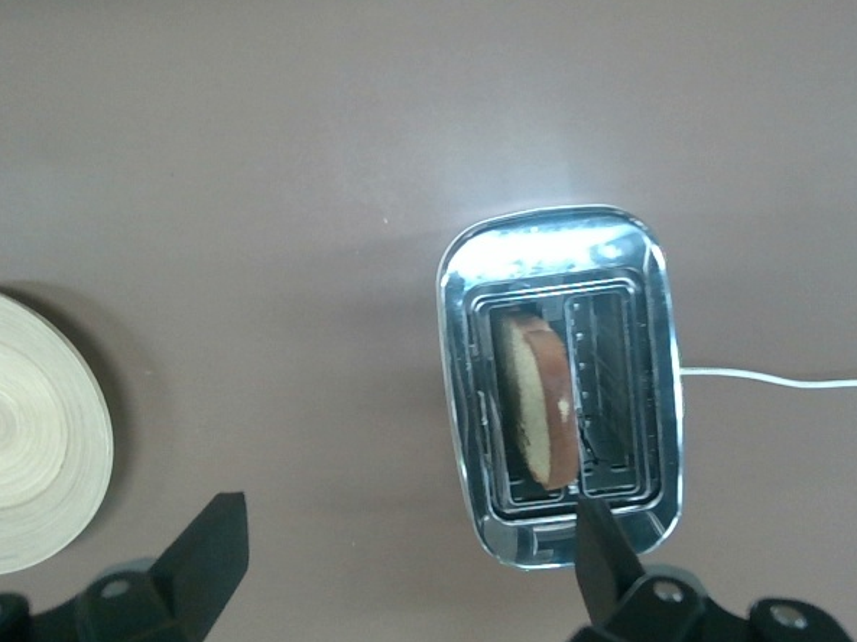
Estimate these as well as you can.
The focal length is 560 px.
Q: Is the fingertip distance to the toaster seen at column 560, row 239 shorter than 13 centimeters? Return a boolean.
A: False
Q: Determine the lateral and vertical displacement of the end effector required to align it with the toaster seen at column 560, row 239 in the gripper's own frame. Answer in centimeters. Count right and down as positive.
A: [8.0, -7.9]
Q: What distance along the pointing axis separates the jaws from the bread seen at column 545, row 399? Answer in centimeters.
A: 15.8
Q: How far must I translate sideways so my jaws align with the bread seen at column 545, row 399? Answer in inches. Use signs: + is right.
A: 2.5
